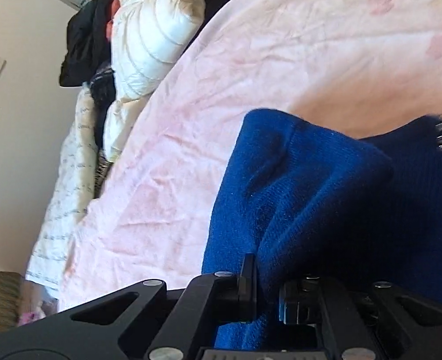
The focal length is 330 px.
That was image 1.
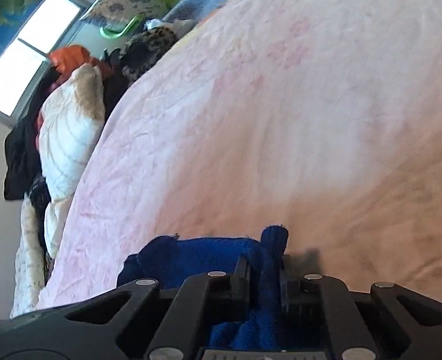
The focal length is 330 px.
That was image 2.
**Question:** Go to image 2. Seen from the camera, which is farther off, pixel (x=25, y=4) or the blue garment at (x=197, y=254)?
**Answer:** pixel (x=25, y=4)

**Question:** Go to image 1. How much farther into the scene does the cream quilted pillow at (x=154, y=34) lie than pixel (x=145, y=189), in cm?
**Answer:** 11.1 cm

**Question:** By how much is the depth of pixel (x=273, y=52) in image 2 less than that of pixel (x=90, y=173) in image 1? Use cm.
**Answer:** 61.1 cm

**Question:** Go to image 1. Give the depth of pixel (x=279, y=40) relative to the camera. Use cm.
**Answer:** 35.5 cm

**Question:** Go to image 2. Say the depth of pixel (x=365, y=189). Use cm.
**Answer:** 14.8 cm

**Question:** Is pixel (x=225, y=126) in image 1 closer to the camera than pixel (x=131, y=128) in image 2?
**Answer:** yes

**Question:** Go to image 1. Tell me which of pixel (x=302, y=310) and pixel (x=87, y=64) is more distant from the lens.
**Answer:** pixel (x=87, y=64)

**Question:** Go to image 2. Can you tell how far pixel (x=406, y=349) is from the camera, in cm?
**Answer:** 5.4 cm

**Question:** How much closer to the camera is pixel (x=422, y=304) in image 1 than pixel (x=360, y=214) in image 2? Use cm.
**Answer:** 7.7 cm

